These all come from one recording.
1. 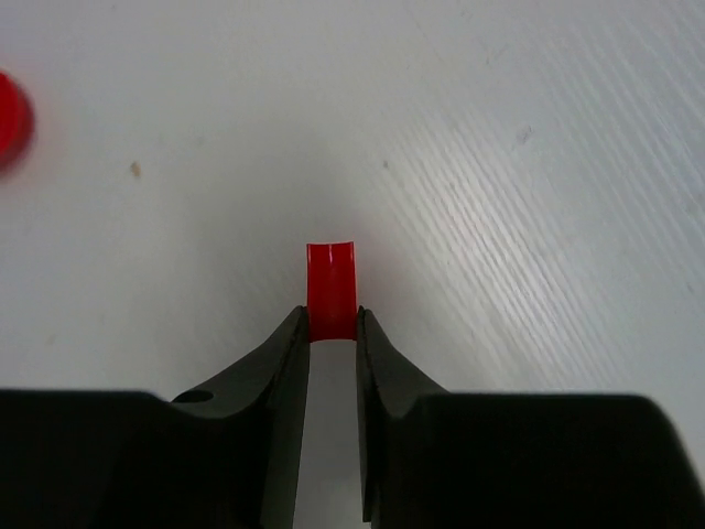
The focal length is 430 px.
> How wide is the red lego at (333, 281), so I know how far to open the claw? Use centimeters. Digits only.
1.7
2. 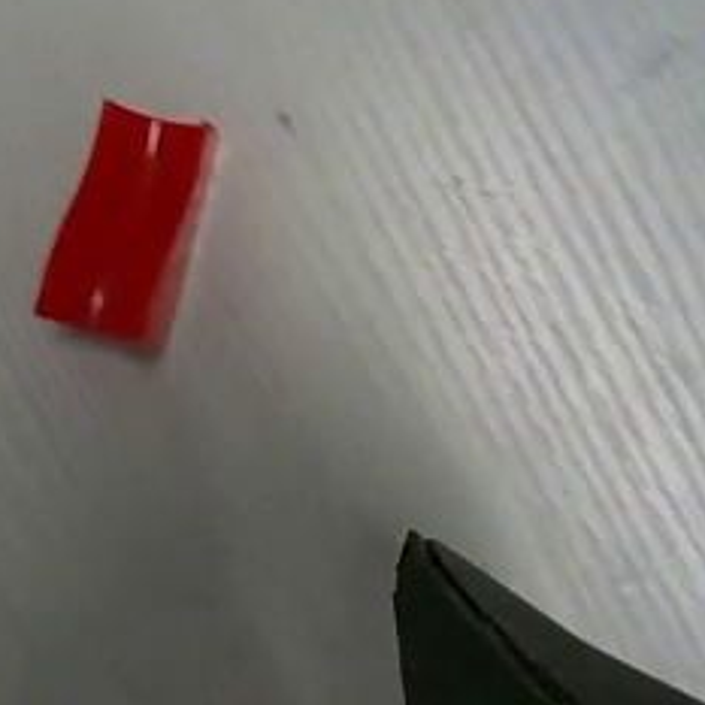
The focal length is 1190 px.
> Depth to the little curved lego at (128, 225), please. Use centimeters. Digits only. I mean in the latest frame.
16.3
